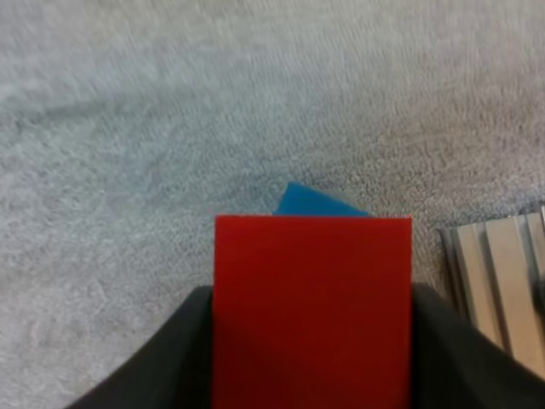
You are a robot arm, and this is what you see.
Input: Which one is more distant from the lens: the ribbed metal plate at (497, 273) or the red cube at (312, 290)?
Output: The ribbed metal plate
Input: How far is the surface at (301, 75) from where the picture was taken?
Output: 24.8 centimetres
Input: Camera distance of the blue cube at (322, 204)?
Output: 20.3 centimetres
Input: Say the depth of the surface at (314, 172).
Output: 24.4 centimetres
